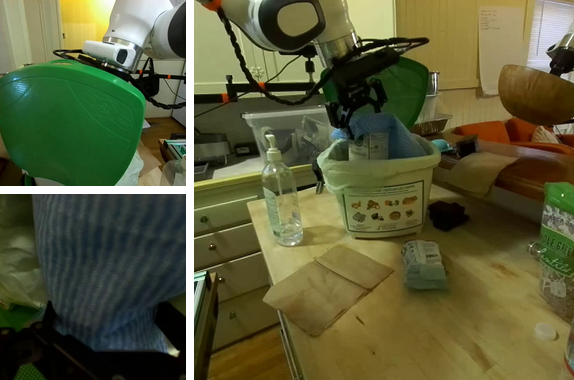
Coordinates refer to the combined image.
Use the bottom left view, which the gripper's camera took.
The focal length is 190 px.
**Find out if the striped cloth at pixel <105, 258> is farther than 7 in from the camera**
No

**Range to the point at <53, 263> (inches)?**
About 5.0 in

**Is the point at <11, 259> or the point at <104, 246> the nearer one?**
The point at <104, 246>

